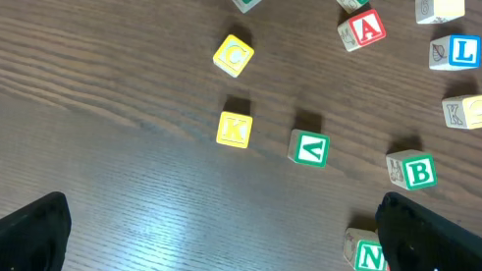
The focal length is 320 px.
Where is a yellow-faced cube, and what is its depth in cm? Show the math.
Location: (234, 54)
Endpoints: (223, 69), (243, 42)
Apparent size = √((243 − 223)² + (69 − 42)²) = 34 px
Physical size ≈ 3.2 cm
Distance from the camera = focal length × physical size ÷ apparent size = 320 × 3.2 ÷ 34 = 30.1 cm
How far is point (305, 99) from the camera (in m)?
0.334
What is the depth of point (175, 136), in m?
0.332
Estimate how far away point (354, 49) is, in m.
0.334
